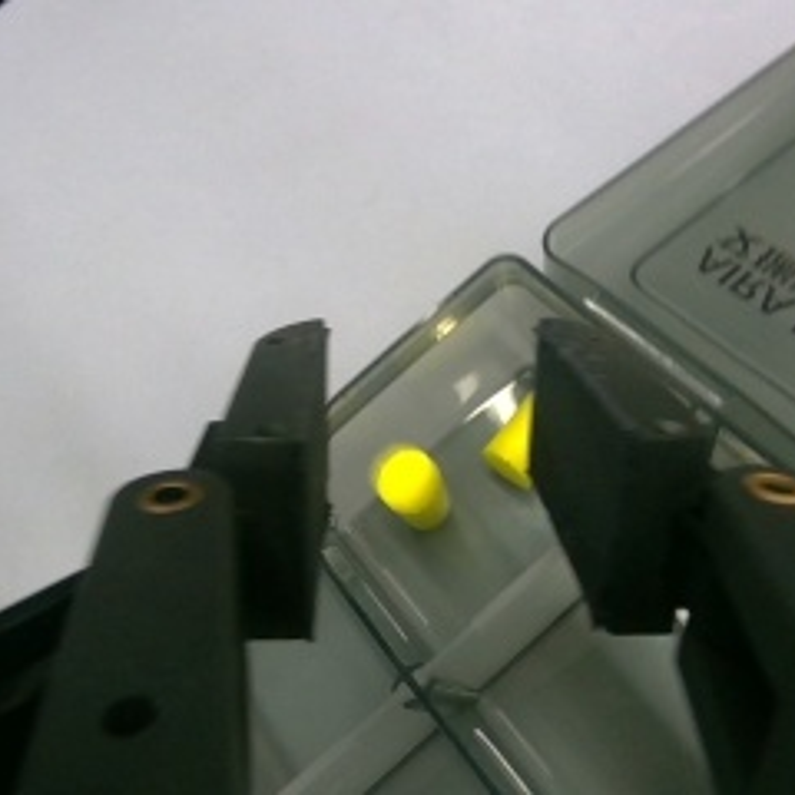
Operator: Before I do anything, I need to know how wide the small yellow foam plug at (x=412, y=491) is. In centimeters, please. No need to be exact. Digits only.
Robot: 1
Operator: What depth would a depth sensor at the camera report for the small yellow foam plug at (x=412, y=491) (centimeters)? No need to be exact. Digits only.
Robot: 15
